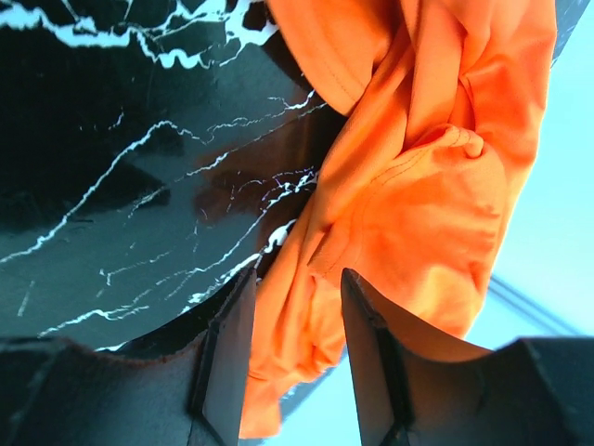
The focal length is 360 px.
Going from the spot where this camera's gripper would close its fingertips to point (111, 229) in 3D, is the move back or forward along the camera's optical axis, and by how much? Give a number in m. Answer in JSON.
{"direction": "back", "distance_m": 0.022}

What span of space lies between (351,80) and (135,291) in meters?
0.131

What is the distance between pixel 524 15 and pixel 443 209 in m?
0.106

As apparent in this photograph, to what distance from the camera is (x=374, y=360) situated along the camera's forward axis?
0.085 meters

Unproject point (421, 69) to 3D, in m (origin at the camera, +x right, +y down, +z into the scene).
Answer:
(0.051, -0.066, 0.151)

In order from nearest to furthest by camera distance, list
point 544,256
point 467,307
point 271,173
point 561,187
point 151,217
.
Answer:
point 151,217 < point 271,173 < point 467,307 < point 561,187 < point 544,256

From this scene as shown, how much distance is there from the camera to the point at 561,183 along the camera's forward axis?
58.5 cm

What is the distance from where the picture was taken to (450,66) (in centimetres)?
15.7

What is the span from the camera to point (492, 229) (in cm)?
21.0

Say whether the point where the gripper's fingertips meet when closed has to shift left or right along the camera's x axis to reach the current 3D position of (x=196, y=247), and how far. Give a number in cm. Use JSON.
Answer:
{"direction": "left", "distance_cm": 4.6}

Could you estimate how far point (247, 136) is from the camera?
15.0 cm

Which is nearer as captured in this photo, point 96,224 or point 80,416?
point 80,416

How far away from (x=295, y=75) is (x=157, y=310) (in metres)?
0.124

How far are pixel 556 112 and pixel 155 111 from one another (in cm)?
61.7

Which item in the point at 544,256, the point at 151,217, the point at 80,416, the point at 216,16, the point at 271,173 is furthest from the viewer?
the point at 544,256

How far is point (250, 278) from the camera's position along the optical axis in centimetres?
13.3

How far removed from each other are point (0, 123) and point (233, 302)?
0.239 ft

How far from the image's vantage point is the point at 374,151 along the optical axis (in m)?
0.183

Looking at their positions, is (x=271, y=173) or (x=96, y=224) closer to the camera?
(x=96, y=224)

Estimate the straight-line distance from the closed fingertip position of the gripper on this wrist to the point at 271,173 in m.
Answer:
0.054

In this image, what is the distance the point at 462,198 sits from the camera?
0.204 metres

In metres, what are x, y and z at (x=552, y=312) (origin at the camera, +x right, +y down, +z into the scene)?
(0.510, 0.173, 0.727)

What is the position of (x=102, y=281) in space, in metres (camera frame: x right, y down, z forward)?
(-0.076, 0.021, 0.138)

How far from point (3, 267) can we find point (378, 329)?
0.359 feet

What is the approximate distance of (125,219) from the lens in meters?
0.129

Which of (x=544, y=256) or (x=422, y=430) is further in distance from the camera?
(x=544, y=256)

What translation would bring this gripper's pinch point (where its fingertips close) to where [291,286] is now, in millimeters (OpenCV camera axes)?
(-4, 19, 85)
